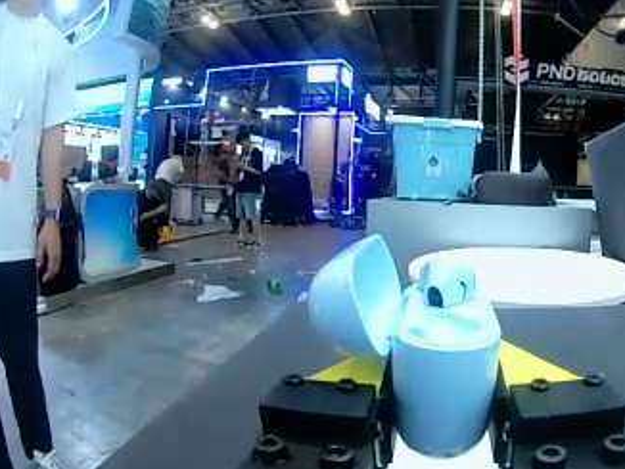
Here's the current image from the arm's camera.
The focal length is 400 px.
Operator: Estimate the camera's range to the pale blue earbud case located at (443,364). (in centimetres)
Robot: 8.2 centimetres
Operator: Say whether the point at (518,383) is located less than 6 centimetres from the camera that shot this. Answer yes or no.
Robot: no
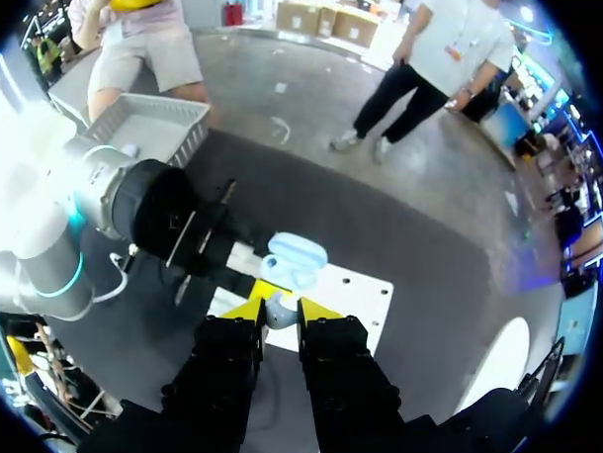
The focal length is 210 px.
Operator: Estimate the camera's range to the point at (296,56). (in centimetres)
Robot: 164.4 centimetres
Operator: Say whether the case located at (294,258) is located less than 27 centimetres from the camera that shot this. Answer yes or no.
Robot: yes
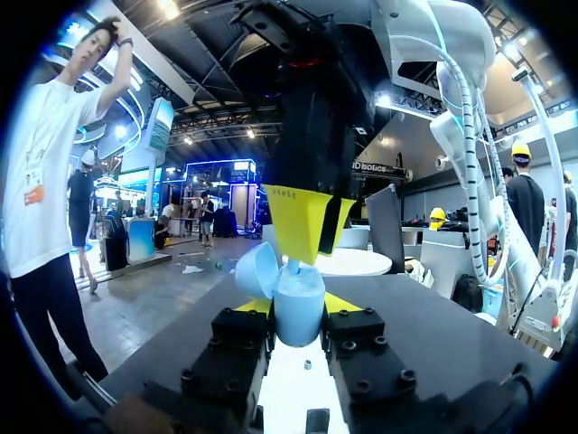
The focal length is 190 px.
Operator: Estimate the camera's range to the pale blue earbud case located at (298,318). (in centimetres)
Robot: 8.5 centimetres
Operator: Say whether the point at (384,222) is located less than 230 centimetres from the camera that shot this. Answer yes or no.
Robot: yes
